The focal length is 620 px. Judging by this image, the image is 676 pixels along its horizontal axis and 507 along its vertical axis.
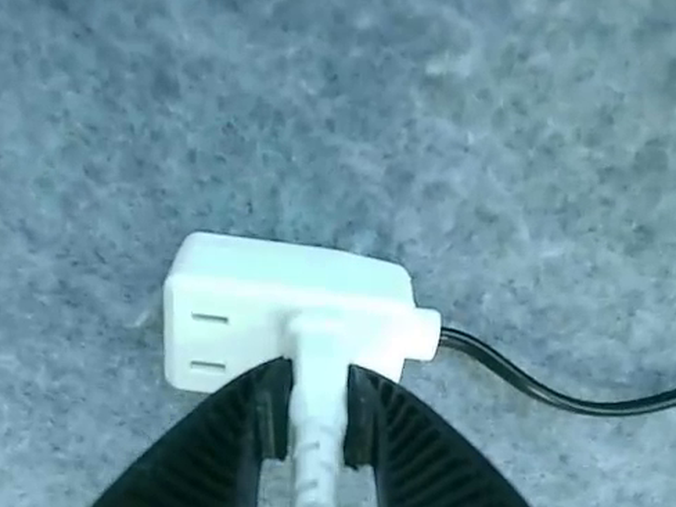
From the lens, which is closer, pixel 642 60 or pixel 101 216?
pixel 642 60

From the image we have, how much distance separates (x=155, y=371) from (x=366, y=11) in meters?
0.11

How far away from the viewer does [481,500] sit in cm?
9.1

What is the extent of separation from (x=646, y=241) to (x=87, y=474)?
0.577ft

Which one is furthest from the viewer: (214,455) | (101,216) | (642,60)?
(101,216)

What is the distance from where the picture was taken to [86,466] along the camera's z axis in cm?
19.7

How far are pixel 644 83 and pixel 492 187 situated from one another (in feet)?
0.12

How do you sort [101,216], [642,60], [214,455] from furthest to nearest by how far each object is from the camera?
[101,216]
[642,60]
[214,455]

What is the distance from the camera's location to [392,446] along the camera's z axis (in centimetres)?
10.4

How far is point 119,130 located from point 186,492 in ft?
0.28

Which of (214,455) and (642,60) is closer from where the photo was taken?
(214,455)

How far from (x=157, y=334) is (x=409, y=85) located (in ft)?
0.31

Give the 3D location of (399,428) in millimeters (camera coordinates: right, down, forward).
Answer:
(11, 30, 107)

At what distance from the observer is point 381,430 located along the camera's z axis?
0.356 ft

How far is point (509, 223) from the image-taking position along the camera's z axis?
0.15 metres

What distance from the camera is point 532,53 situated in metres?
0.13

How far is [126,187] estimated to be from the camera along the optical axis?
5.88 inches

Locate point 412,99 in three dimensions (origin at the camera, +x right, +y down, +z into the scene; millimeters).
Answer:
(16, -33, 133)

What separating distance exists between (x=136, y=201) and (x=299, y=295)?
4.5 centimetres

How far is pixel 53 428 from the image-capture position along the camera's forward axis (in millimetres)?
189

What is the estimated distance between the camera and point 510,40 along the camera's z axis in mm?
126

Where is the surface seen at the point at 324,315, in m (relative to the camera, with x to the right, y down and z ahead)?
(-0.003, 0.014, 0.145)
